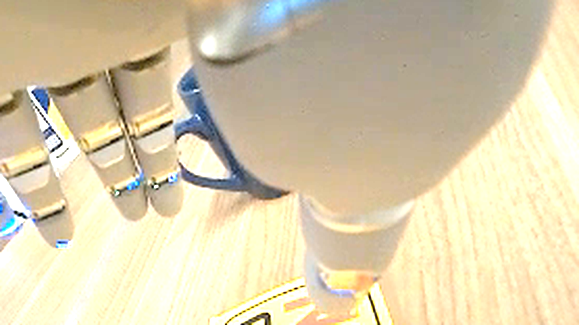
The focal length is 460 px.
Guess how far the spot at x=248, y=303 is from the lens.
11.1in.
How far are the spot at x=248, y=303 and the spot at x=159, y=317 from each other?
3.0in.
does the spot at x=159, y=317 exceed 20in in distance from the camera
Nope.
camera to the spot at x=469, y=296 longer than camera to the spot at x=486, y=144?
Nope.
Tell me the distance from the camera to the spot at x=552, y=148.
11.5in.
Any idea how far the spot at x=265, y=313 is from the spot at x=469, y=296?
4.0in.
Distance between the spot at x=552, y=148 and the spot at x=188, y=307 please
8.8in.
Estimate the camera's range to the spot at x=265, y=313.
10.6in.
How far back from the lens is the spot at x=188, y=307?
12.1in.
